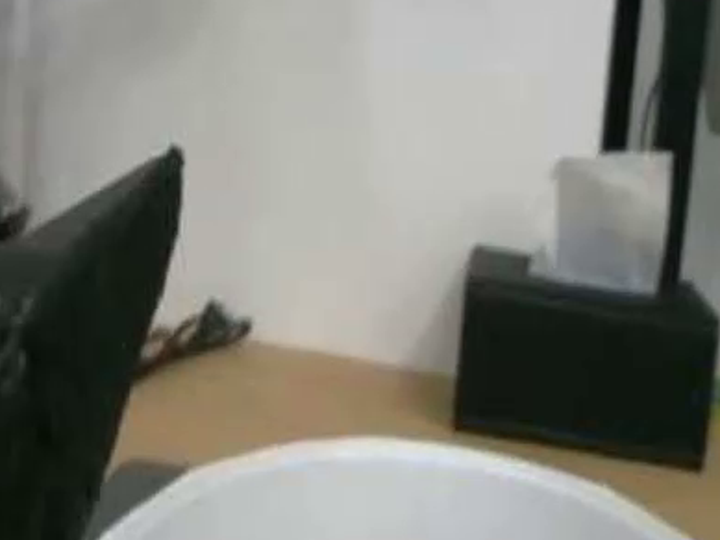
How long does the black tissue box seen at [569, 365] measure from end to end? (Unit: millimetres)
The span of the black tissue box seen at [569, 365] along its longest direction is 197 mm.
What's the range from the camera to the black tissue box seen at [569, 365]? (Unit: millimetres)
The distance between the lens and the black tissue box seen at [569, 365] is 701 mm.
